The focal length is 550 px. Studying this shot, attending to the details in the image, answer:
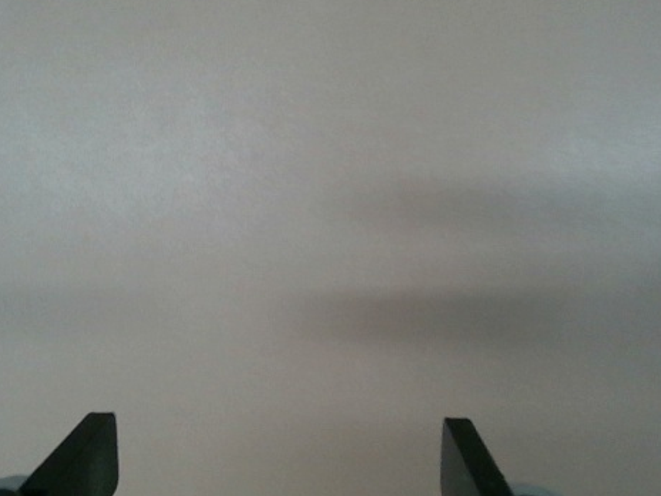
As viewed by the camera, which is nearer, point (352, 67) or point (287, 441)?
point (352, 67)

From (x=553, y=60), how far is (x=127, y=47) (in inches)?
11.97

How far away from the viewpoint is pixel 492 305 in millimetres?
412

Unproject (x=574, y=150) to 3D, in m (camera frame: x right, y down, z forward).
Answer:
(0.176, -0.070, 0.400)

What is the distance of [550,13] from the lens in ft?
1.276

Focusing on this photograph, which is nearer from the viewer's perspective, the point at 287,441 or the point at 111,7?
the point at 111,7

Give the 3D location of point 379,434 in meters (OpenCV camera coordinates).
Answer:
(0.037, 0.141, 0.422)

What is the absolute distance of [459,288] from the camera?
41.0 cm

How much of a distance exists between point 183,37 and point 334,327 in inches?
9.29

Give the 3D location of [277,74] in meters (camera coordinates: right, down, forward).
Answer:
(-0.038, -0.124, 0.390)

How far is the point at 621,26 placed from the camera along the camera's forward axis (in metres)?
0.391

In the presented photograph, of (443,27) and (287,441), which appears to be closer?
(443,27)

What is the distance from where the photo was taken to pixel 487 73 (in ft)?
1.289

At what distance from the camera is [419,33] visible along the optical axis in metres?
0.389

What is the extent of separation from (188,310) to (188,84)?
0.164 metres

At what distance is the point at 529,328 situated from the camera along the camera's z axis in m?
0.415

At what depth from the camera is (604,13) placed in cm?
39.0

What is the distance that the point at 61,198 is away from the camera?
39.8cm

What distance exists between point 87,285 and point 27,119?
0.129 meters

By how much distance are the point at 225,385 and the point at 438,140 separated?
24.0 centimetres

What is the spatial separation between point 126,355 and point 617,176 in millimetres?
386
